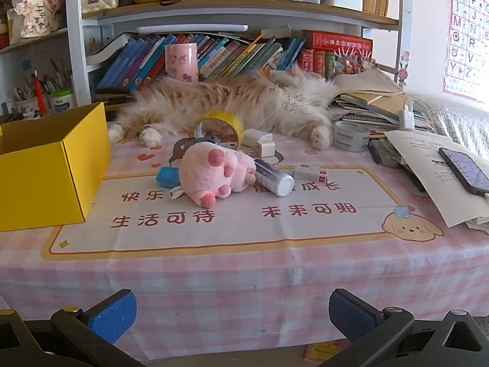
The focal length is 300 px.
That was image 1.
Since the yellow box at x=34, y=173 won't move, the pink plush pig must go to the left in the image to meet it.
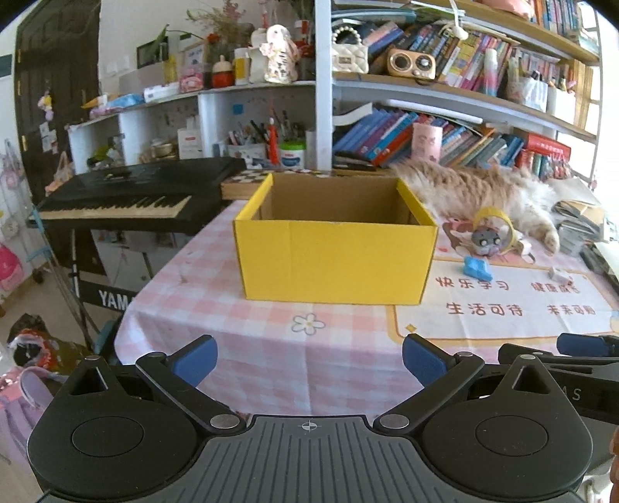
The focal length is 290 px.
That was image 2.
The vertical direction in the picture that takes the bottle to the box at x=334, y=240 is down.
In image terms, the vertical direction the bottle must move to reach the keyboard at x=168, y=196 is down.
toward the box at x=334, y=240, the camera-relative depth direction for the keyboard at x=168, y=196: closer
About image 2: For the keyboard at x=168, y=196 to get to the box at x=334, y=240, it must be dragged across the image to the right.
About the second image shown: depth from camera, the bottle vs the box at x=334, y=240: farther
